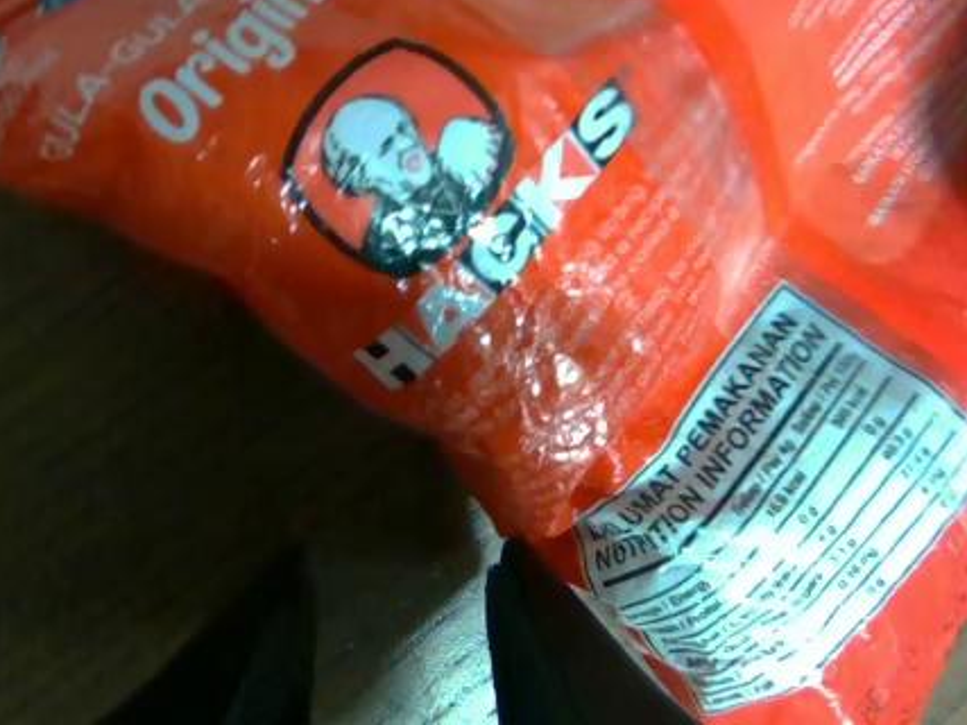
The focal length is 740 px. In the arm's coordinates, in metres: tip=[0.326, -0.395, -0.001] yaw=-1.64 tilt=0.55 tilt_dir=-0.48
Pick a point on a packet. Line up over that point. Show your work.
Packet: at (583, 159)
Going straight down, the gripper lands at: (379, 567)
Gap right in the picture: about 0.011 m
Gap up in the picture: about 0.048 m
Picture right, in the arm's axes = (cos(yaw), sin(yaw)) = (cos(-1.64), sin(-1.64)) = (-0.069, -0.998)
Picture up, in the arm's axes = (-sin(yaw), cos(yaw)) = (0.998, -0.069)
Move = gap right * picture right + gap up * picture up = 0.011 * (-0.069, -0.998) + 0.048 * (0.998, -0.069) = (0.047, -0.014) m
New position = tip + move = (0.326, -0.395) + (0.047, -0.014) = (0.373, -0.409) m
Length of the move = sqrt(0.047^2 + (-0.014)^2) = 0.049 m
Lined up already (within 0.02 m)? 0.049 >= 0.02, so no
